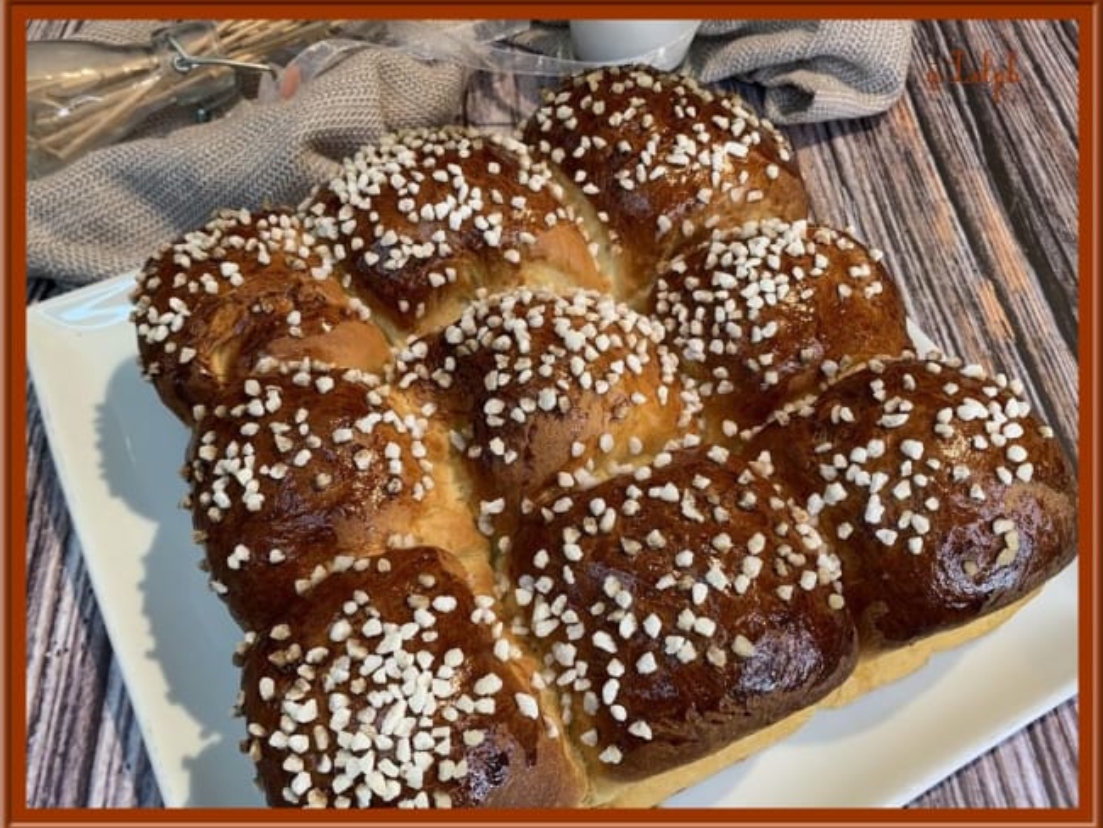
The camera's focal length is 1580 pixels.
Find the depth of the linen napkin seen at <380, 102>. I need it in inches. 25.5 inches
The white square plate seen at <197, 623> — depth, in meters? 0.530 meters
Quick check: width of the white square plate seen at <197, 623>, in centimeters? 31.6 centimeters
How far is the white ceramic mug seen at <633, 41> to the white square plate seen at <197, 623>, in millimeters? 311 millimeters
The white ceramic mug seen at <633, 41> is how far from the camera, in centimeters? 67.4 centimeters
